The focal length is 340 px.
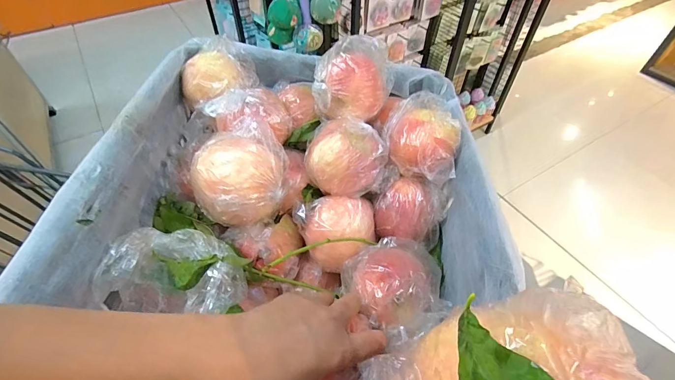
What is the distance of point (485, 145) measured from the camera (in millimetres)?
2079

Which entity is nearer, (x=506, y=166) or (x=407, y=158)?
(x=407, y=158)

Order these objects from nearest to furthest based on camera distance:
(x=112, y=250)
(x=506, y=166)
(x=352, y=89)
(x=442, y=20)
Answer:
1. (x=112, y=250)
2. (x=352, y=89)
3. (x=442, y=20)
4. (x=506, y=166)

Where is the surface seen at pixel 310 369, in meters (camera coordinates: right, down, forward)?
(-0.019, 0.123, 0.235)

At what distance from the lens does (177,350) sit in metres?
0.193

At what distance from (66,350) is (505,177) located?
2058mm

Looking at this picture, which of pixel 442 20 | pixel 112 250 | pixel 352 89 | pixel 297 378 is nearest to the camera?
pixel 297 378

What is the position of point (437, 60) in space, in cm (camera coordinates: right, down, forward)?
(45.4, -58.8, 156.0)

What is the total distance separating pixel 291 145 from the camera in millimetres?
410

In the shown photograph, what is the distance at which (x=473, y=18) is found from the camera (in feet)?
5.048

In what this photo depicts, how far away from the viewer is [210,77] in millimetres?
384

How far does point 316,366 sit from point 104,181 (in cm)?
22.5

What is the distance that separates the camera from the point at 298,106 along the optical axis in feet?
1.356

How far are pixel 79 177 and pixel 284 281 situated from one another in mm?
209

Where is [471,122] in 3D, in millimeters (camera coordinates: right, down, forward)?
(771, -387, 1977)

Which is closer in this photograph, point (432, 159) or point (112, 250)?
point (112, 250)

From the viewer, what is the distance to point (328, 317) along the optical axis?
26.2 centimetres

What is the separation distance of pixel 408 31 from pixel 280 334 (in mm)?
1405

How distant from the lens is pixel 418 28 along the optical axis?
139.2cm

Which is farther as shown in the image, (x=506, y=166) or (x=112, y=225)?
(x=506, y=166)

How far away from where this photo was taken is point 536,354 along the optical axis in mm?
135

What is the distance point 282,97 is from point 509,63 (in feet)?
5.962

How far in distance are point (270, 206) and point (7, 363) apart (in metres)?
0.211
